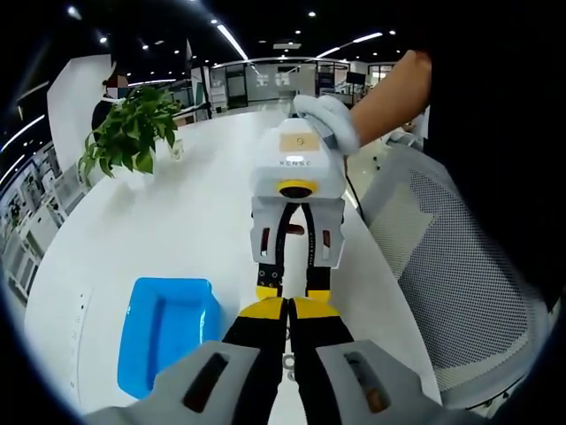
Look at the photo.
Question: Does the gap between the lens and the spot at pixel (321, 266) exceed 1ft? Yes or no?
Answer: no

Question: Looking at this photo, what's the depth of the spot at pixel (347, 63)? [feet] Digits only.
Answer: 14.5

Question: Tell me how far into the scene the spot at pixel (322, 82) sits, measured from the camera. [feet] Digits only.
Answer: 15.9

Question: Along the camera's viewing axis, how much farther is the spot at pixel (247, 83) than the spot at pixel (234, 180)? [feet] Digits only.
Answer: 13.9

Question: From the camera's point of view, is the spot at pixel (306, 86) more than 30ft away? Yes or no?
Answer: no

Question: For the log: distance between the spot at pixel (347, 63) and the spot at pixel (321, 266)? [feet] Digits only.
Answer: 22.4

